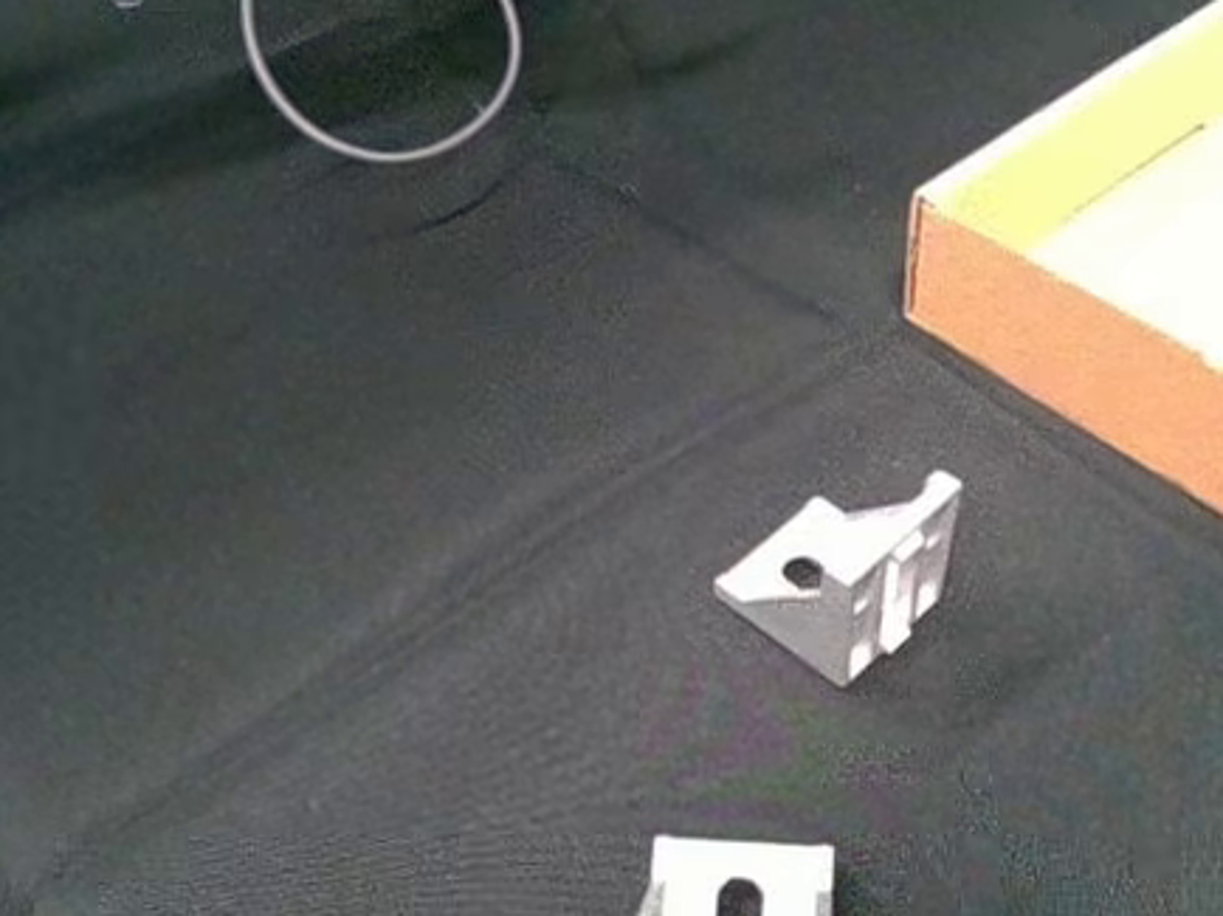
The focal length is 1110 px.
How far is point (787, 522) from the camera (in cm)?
26.7
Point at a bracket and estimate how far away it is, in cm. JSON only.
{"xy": [838, 587], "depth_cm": 21.4}
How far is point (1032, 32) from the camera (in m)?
0.394
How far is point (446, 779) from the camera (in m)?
0.242
